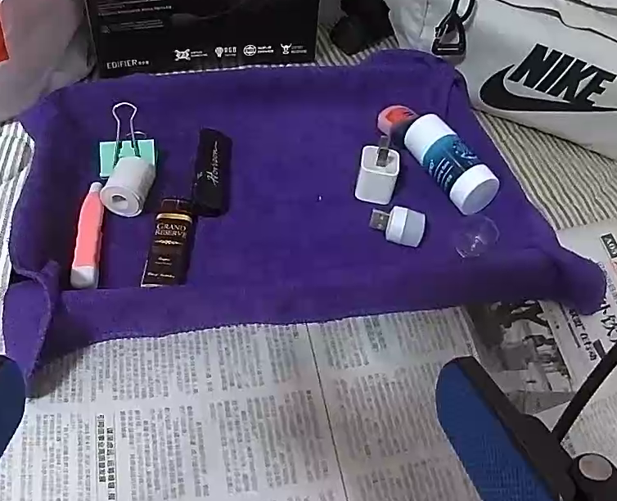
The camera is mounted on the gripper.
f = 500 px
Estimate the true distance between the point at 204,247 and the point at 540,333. 22.6 centimeters
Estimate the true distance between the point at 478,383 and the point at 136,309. 19.8 centimeters
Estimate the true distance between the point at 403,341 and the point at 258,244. 10.9 centimeters
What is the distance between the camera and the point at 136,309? 25.4 centimeters
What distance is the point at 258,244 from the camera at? 31.9 centimeters
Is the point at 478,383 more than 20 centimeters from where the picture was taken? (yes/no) no
